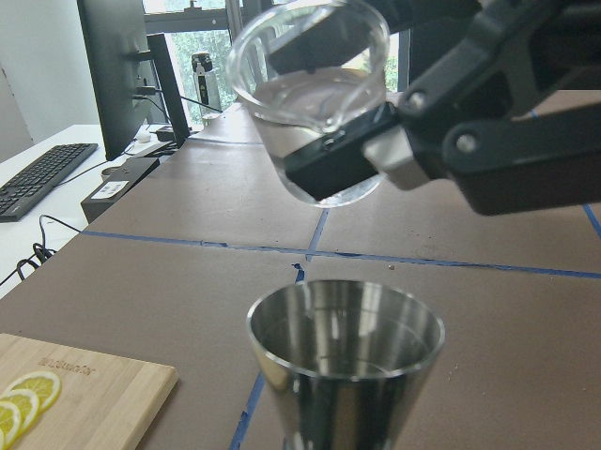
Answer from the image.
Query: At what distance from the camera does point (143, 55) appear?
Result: 105.5 cm
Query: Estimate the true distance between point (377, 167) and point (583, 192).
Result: 6.8 cm
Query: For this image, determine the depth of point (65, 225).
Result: 96.3 cm
